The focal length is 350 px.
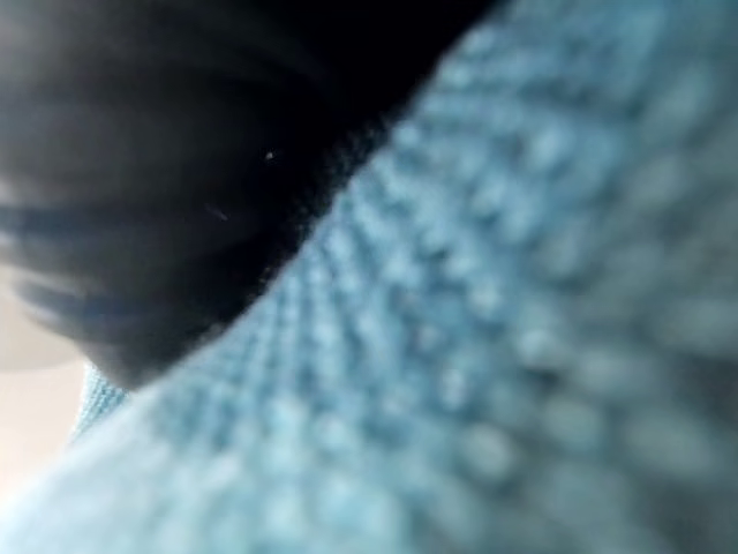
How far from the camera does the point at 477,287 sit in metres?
0.02

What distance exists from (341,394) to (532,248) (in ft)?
0.05

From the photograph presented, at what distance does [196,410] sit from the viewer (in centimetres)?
2.6

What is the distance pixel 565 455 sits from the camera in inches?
0.72

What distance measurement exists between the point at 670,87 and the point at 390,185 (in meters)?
0.02

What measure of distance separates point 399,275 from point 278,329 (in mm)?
11

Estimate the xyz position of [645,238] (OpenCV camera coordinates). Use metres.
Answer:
(0.016, -0.003, 0.020)

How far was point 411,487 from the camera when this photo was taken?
15mm

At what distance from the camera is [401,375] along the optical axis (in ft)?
0.06

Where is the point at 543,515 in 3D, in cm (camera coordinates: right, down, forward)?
(0.9, 1.1, 1.7)

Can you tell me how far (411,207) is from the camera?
2.5 centimetres

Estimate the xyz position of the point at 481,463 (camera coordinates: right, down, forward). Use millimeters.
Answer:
(5, 7, 14)

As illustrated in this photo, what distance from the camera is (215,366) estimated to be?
0.03 meters

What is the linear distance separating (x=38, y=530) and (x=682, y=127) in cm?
5.0

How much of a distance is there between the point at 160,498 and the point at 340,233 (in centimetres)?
2.3

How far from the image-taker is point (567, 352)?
0.02 meters

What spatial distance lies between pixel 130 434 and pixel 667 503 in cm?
3.6

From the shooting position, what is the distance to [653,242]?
2.0 centimetres
